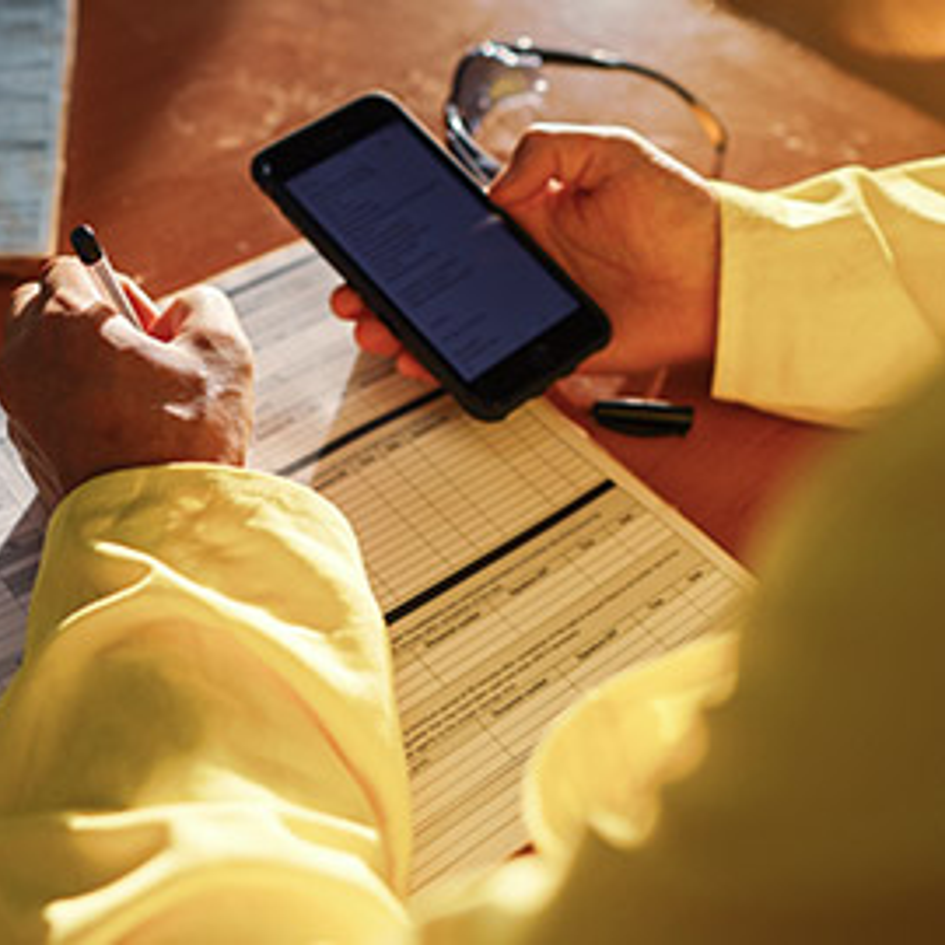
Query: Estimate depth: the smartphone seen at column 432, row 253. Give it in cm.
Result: 65.9
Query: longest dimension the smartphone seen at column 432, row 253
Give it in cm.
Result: 13.2
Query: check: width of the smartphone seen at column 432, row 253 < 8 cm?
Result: Yep.
